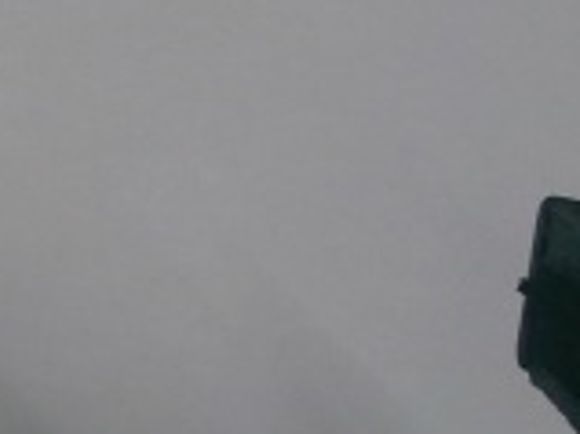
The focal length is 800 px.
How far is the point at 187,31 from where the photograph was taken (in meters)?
0.23

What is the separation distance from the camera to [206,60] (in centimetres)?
22.5

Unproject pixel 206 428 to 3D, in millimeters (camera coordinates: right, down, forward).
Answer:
(-16, 40, 151)

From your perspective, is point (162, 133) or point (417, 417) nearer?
point (417, 417)

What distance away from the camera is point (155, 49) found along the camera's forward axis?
0.720 ft

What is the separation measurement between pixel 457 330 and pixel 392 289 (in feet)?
0.06

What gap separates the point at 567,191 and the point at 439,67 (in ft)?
0.18

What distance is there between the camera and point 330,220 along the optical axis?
202mm

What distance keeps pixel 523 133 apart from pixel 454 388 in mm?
108

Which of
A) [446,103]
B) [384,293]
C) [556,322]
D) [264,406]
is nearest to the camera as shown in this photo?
[556,322]

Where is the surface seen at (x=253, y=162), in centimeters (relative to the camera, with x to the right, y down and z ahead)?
(-1.0, -1.4, 20.5)

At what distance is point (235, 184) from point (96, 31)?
62 millimetres

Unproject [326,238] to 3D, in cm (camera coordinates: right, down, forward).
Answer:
(0.8, 0.5, 19.7)

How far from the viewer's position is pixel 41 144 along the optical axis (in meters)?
0.18

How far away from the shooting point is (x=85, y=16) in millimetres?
217

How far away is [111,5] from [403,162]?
95 millimetres

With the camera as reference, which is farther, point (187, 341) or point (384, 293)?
point (384, 293)

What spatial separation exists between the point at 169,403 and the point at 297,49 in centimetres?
13.1

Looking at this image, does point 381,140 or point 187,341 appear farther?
point 381,140

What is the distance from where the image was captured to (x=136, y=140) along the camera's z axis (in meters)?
0.19

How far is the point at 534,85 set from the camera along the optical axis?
0.28 m

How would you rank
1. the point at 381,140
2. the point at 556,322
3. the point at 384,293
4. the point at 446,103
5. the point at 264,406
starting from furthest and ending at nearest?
the point at 446,103, the point at 381,140, the point at 384,293, the point at 264,406, the point at 556,322

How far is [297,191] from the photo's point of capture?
0.671 ft
